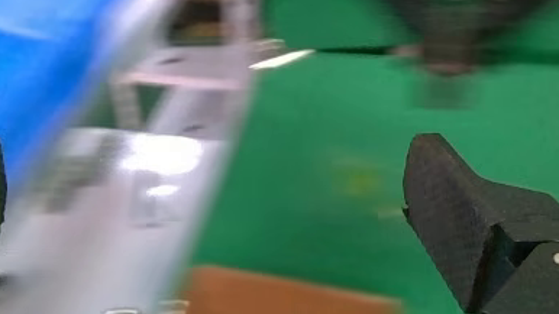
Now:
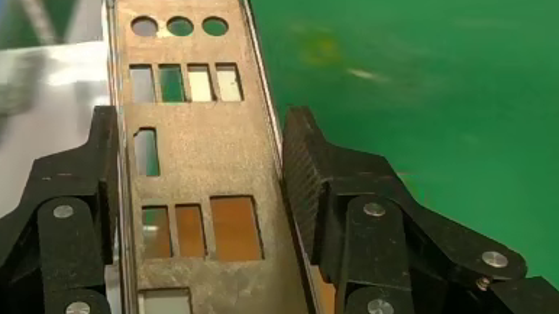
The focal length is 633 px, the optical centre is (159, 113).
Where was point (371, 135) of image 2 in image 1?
[387, 266]
